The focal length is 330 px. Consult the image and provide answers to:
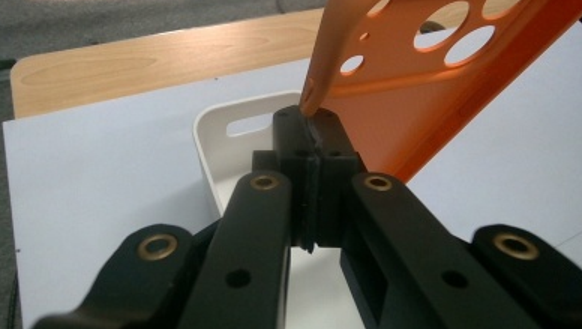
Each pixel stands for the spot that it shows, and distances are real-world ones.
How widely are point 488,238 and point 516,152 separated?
395mm

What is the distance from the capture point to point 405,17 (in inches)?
3.70

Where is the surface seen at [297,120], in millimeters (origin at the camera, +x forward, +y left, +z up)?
(110, -2, 15)

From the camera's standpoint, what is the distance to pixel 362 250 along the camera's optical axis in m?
0.08

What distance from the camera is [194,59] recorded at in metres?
0.38

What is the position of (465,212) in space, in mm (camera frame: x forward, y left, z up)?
(338, -179, -49)

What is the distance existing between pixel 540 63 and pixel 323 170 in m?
0.54

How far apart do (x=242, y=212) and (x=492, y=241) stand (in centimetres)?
5.1

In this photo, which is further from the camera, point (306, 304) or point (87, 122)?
point (87, 122)

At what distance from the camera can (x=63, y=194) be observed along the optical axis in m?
0.27

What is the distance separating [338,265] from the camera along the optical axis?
285 millimetres

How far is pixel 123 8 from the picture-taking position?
1.19 metres

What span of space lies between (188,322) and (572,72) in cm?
62.1

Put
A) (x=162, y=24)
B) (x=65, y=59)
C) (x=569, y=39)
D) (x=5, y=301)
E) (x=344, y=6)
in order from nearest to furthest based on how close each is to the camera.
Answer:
(x=344, y=6)
(x=65, y=59)
(x=569, y=39)
(x=5, y=301)
(x=162, y=24)

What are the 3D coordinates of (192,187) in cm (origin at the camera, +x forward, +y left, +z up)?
(29.4, 9.0, -2.0)

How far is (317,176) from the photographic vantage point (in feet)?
0.29

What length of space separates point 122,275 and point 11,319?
0.98 metres

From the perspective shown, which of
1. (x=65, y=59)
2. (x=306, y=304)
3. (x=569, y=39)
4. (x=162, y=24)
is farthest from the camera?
(x=162, y=24)

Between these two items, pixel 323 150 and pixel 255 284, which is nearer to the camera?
pixel 255 284

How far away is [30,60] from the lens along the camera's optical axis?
1.118 feet

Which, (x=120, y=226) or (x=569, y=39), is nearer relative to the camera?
(x=120, y=226)

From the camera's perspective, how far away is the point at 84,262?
0.819 ft
